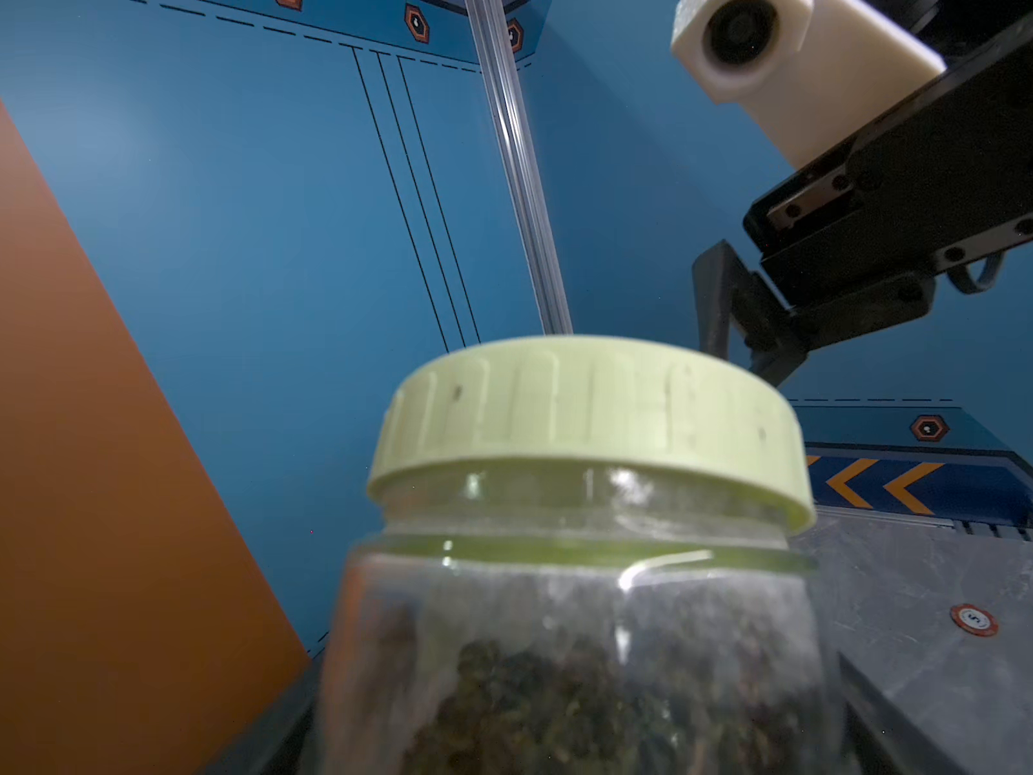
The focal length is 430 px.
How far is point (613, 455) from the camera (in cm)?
5.1
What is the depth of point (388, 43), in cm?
57.8
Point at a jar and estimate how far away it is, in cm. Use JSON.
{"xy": [621, 590], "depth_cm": 4.7}
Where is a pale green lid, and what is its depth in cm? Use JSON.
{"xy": [600, 399], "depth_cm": 5.4}
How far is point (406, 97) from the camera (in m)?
0.599
